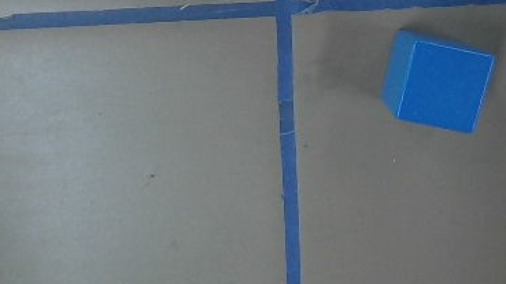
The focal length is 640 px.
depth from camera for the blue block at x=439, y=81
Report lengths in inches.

15 inches

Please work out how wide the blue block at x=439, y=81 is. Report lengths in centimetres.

6 centimetres

